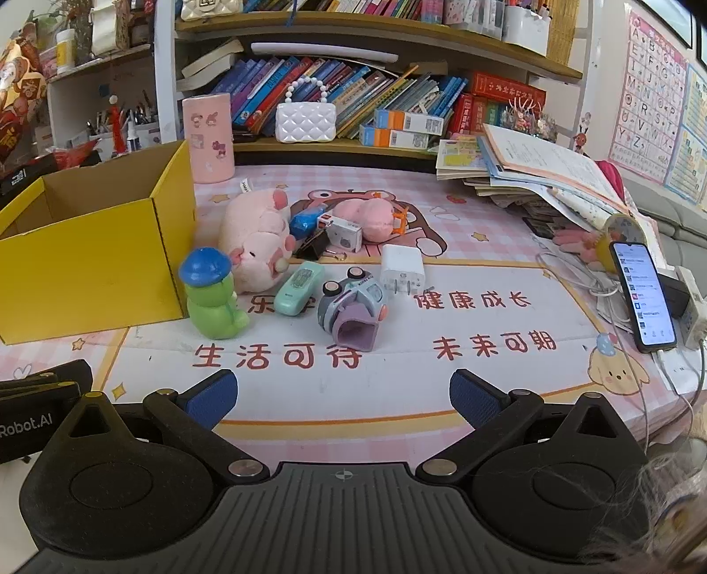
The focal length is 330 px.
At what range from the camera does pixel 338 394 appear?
229 millimetres

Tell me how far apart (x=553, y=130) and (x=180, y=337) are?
0.89 meters

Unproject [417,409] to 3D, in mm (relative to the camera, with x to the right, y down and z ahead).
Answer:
(54, 82, 222)

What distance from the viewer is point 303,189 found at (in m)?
0.53

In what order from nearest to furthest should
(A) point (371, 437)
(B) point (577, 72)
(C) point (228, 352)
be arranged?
(A) point (371, 437), (C) point (228, 352), (B) point (577, 72)

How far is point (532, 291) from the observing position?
0.34 m

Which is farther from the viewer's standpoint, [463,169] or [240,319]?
[463,169]

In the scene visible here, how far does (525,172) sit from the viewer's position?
0.44m

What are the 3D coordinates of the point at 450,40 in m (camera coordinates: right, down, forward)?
(0.232, -0.544, 0.525)

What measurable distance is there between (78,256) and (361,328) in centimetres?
23.9

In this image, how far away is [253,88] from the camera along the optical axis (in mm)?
598

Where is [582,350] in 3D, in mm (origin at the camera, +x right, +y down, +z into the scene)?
(246, 58, 269)

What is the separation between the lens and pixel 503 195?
523 millimetres

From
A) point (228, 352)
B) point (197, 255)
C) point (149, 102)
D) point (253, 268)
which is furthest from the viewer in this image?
point (149, 102)

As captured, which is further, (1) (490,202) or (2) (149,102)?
(2) (149,102)

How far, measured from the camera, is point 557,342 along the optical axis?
10.93 inches

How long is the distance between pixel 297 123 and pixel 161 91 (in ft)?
0.99

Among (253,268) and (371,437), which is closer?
(371,437)

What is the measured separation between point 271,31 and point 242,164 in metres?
0.32

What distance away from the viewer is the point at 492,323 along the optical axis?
297mm

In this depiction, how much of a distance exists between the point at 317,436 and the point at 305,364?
0.06m

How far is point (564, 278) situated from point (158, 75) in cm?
79.5

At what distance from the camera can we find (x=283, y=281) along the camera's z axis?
326 mm
